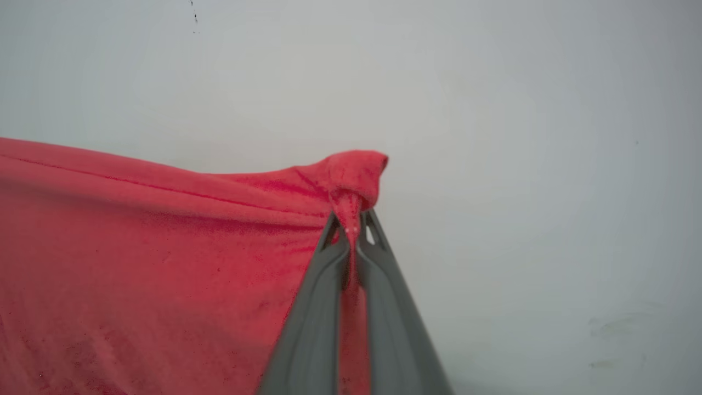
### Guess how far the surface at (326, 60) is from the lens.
about 0.394 m

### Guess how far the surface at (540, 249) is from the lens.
about 0.382 m

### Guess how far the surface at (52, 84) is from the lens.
about 0.435 m

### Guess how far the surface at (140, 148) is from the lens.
about 0.427 m

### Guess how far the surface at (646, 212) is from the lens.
about 0.337 m

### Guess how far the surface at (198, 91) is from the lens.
about 0.409 m

